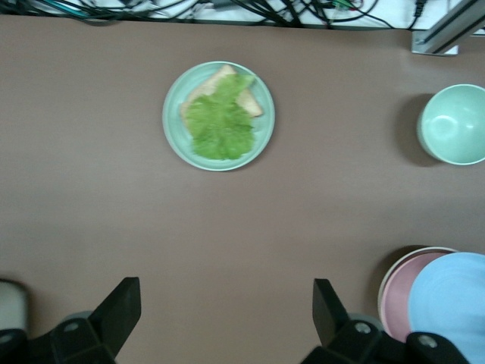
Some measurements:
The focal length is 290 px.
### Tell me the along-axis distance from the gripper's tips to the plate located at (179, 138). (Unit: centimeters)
About 39.4 centimeters along the axis.

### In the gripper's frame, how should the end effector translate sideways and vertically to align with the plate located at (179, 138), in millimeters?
Move the gripper 113 millimeters to the left and 115 millimeters up.

